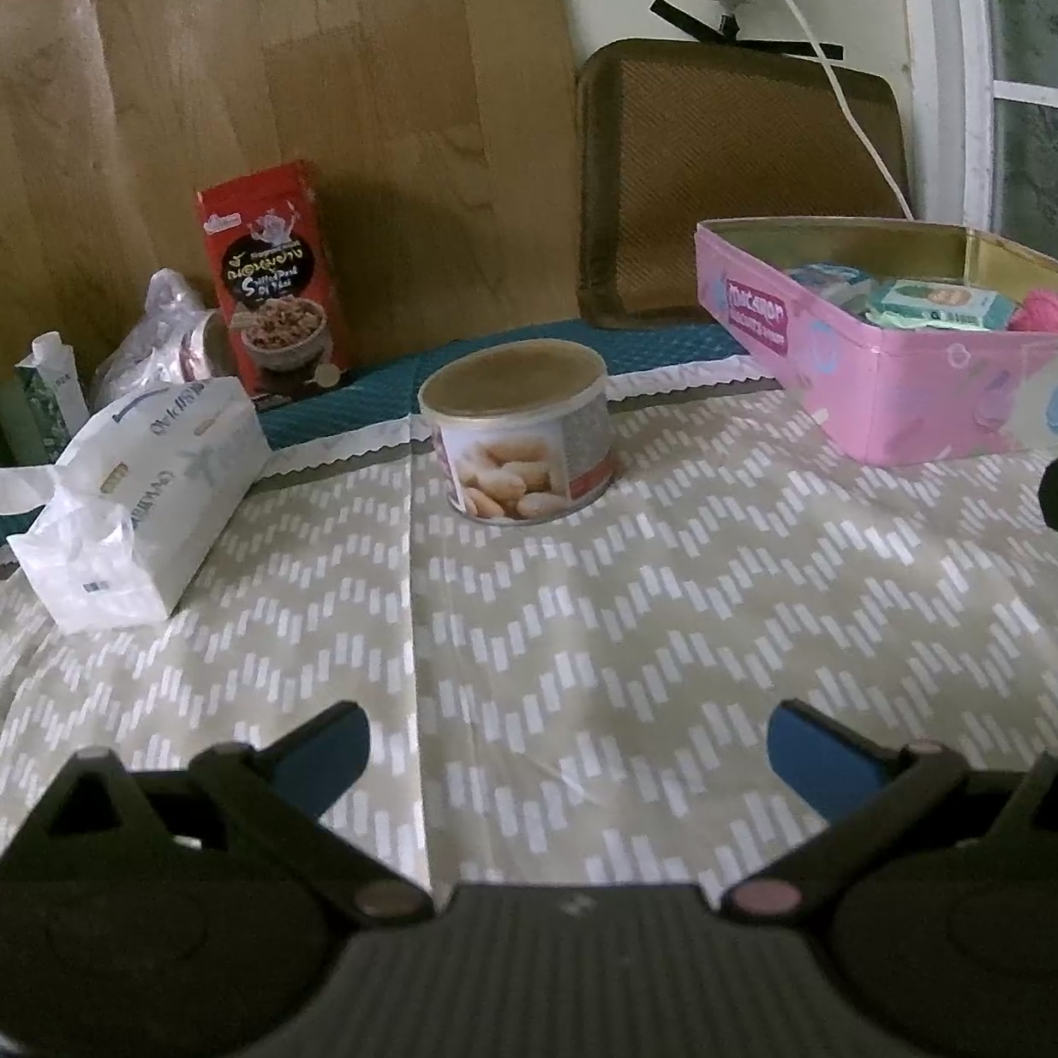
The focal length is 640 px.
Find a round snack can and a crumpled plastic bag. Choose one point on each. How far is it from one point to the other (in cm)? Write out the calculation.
Round snack can: at (523, 437), depth: about 23.7 cm
Crumpled plastic bag: at (155, 334), depth: about 41.0 cm
Offset in the image plane: about 34.8 cm
Depth offset = 41.0 - 23.7 = 17.3 cm
Straight-line distance = sqrt(offset in the image plane^2 + depth offset^2) = sqrt(34.8^2 + 17.3^2) = 38.9 cm
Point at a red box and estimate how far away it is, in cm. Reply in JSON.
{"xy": [275, 278], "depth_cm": 37.5}
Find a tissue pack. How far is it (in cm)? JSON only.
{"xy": [142, 484], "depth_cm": 23.8}
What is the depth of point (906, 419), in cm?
25.2
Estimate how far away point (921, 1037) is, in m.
0.035
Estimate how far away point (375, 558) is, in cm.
25.1
